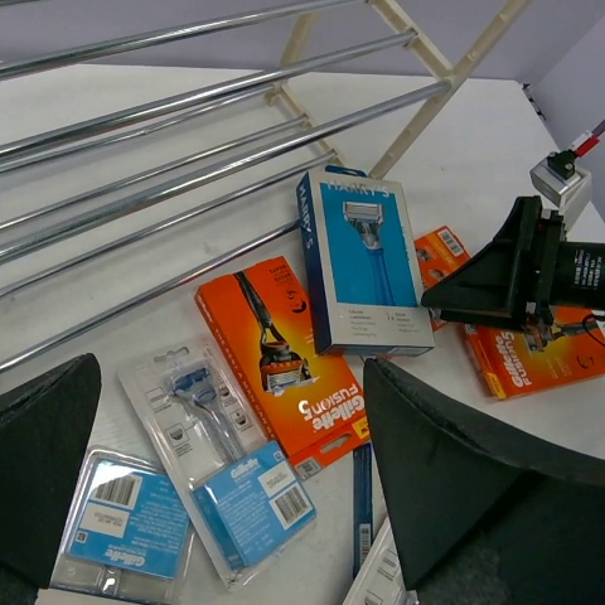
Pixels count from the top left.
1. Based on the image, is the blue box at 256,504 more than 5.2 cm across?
Yes
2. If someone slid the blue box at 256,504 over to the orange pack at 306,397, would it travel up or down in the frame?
up
